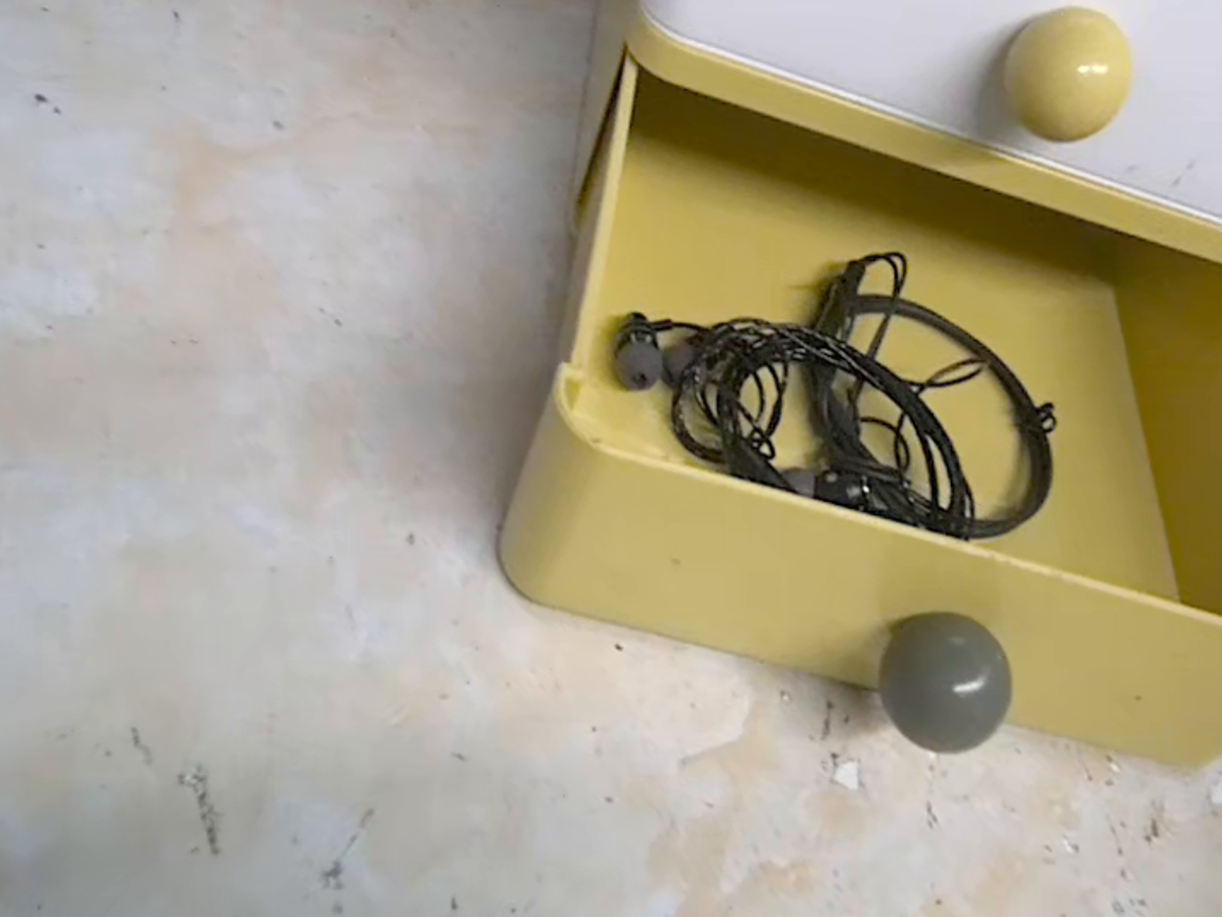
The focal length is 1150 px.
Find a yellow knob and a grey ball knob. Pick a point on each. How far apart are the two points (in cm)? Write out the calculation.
Yellow knob: pixel (1072, 62), depth ≈ 26.3 cm
Grey ball knob: pixel (948, 666), depth ≈ 24.5 cm
Offset across the image ≈ 13.1 cm
Depth offset = 26.3 − 24.5 = 1.8 cm
Distance = √(offset across the image² + depth offset²) = √(13.1² + 1.8²) = 13.2 cm
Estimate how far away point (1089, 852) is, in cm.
27.9
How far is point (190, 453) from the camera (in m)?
0.264
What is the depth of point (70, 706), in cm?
22.4
